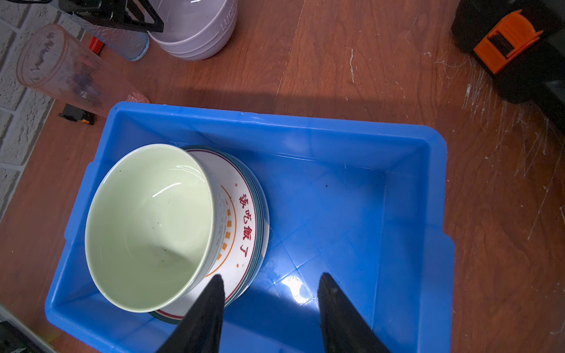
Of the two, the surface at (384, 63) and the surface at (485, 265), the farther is the surface at (384, 63).
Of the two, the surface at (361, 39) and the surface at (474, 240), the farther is the surface at (361, 39).
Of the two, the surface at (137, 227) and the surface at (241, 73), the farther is the surface at (241, 73).
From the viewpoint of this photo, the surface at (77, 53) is 10.0 inches away.
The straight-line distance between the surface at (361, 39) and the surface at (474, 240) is 11.1 inches.
